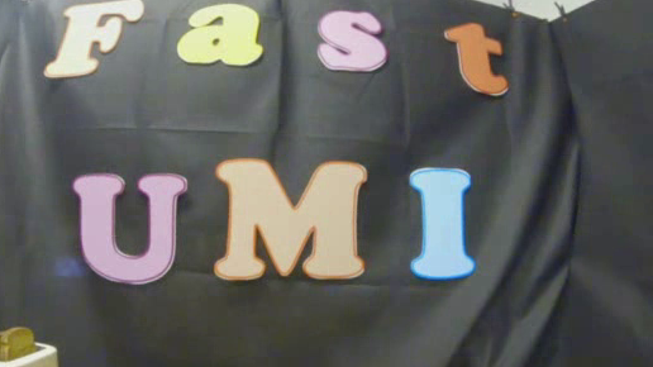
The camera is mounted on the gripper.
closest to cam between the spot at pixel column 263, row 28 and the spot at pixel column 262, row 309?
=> the spot at pixel column 262, row 309
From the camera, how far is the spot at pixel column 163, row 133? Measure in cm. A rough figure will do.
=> about 98 cm
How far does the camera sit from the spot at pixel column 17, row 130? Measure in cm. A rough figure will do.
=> about 94 cm
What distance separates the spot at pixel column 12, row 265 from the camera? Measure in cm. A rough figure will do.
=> about 86 cm
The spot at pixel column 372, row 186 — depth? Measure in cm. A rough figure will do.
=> about 97 cm
